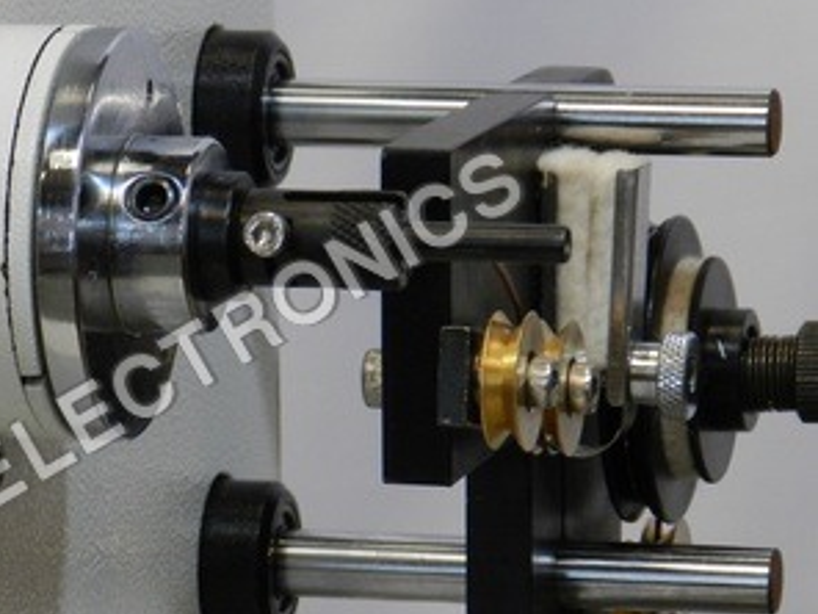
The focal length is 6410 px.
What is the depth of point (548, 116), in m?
1.12
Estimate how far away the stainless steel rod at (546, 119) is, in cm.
113.1
